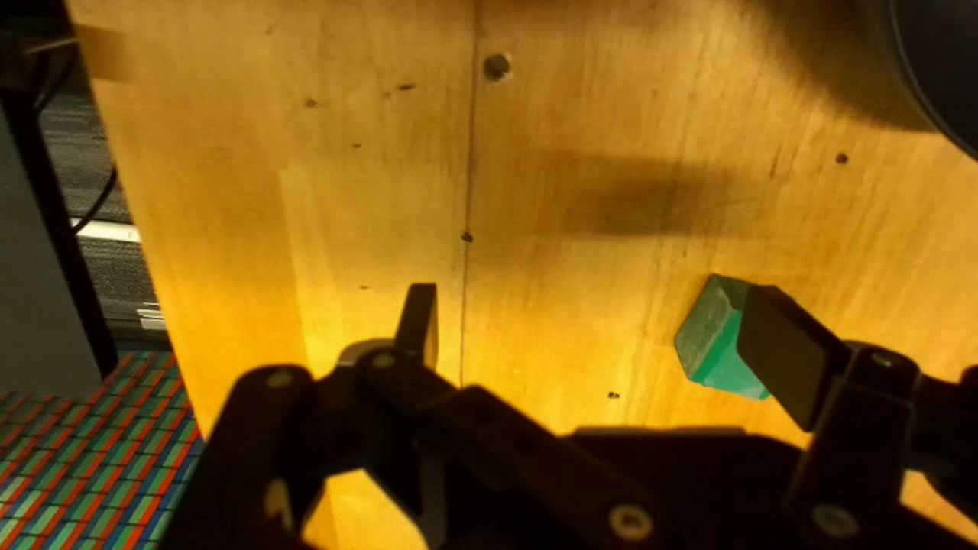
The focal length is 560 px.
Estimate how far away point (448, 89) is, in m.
0.22
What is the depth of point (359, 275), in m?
0.27
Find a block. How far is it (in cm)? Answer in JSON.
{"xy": [721, 360], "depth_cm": 24.1}
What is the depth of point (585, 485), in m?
0.07
